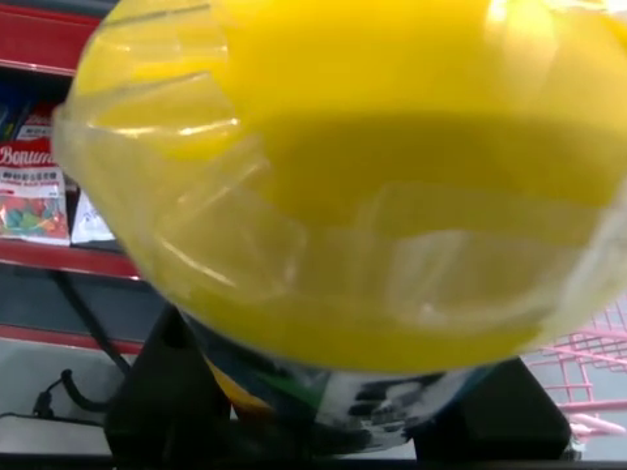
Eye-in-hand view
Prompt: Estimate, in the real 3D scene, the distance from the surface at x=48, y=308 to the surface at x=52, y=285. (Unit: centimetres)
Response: 5.6 cm.

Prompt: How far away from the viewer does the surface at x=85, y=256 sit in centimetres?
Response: 63.4 cm.

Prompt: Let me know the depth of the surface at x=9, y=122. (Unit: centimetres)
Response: 68.2 cm.

